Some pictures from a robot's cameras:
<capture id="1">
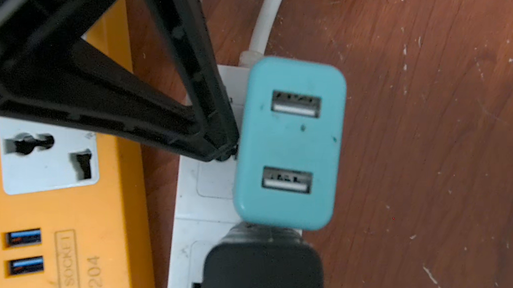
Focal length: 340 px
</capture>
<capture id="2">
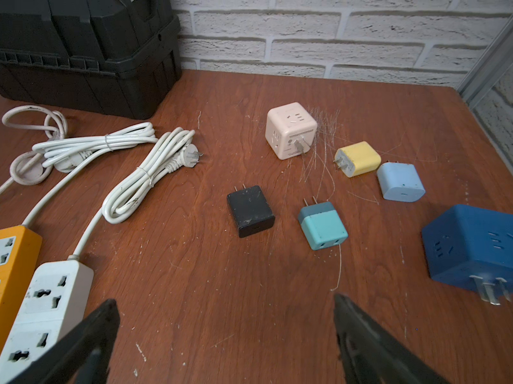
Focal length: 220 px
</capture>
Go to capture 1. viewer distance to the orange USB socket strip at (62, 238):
12 centimeters
